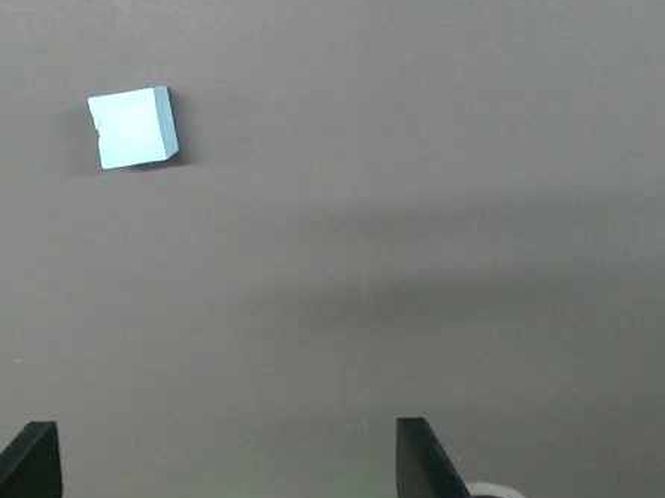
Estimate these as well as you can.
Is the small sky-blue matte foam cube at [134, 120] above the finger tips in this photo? Yes.
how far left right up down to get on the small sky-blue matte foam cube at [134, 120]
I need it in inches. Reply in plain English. 4.1 inches to the left and 5.3 inches up in the gripper's own frame.
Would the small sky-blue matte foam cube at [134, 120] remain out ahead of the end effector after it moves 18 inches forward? no
